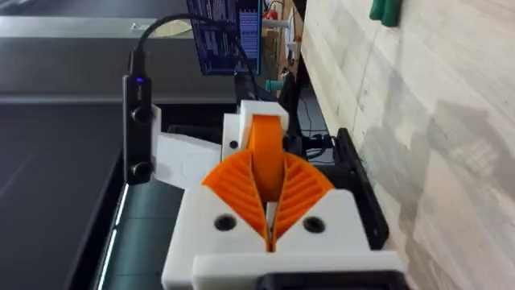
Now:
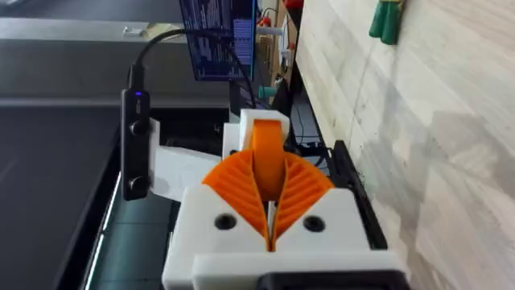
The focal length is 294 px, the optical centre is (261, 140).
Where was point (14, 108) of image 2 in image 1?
[27, 106]
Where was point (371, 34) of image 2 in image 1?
[371, 16]
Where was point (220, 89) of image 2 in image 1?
[226, 84]
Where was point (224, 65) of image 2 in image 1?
[231, 59]
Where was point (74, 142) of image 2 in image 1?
[86, 138]
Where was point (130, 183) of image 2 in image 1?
[133, 168]
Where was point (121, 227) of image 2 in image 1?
[134, 222]
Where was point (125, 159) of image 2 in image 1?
[127, 145]
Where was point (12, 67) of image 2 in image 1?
[24, 66]
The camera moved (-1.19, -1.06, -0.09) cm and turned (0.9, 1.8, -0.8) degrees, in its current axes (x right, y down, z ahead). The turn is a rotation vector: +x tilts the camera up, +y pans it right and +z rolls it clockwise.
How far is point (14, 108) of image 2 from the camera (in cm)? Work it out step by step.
In image 1: (27, 106)
Lens distortion: small
With the camera's turn undone = (27, 106) rotated by (-0.9, -1.8, 0.8) degrees = (12, 106)
Disparity in x = 12 - 14 = -2 px, too small to triangulate
Estimated depth ≈ 304.5 cm
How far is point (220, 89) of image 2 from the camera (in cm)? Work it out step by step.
In image 1: (226, 84)
Lens distortion: small
With the camera's turn undone = (226, 84) rotated by (-0.9, -1.8, 0.8) degrees = (217, 88)
Disparity in x = 217 - 220 = -3 px, too small to triangulate
Estimated depth ≈ 312.1 cm
